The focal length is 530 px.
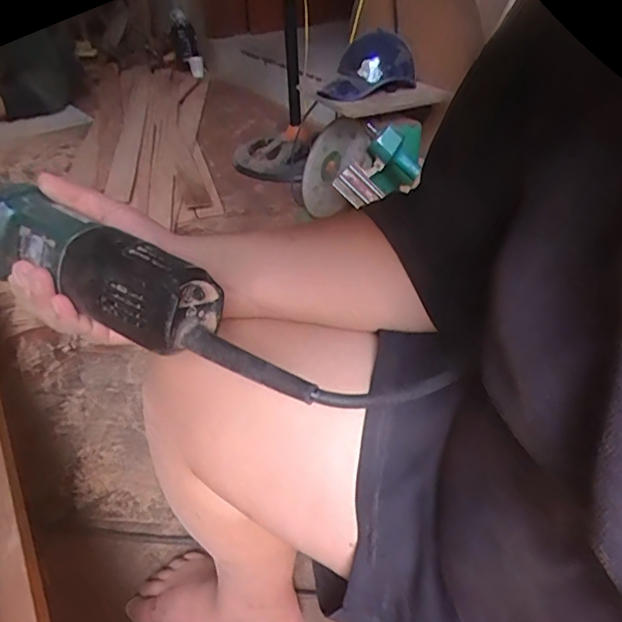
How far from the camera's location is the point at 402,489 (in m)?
0.401

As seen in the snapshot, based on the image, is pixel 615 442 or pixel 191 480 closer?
pixel 615 442

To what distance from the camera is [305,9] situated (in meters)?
1.810

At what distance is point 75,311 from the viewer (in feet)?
1.212

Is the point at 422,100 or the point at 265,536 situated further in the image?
the point at 422,100

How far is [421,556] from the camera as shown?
39.8 centimetres

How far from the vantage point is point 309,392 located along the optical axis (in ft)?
1.037

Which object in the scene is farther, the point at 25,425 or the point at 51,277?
the point at 25,425

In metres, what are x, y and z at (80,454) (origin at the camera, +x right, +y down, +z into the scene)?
(-0.400, 0.249, 0.927)

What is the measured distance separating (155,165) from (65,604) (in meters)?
1.471

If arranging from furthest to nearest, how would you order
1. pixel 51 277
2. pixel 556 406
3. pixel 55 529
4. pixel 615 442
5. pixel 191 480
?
1. pixel 55 529
2. pixel 191 480
3. pixel 51 277
4. pixel 556 406
5. pixel 615 442

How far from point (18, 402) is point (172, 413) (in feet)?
2.312

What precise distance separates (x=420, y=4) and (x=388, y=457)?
58.68 inches

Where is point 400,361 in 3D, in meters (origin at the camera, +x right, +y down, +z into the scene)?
(0.070, 0.040, 0.419)

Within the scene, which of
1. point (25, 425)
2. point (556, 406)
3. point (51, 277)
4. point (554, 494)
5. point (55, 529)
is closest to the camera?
point (556, 406)

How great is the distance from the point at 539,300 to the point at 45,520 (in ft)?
2.779

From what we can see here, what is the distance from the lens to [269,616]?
0.651m

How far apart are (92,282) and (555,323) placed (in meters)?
0.276

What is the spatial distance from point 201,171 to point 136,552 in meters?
1.469

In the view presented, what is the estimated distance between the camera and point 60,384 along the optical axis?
103.9 centimetres

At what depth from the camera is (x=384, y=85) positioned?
1432 millimetres

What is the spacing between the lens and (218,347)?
33.3cm

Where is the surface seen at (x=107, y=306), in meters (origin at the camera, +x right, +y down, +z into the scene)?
(-0.131, -0.003, 0.344)
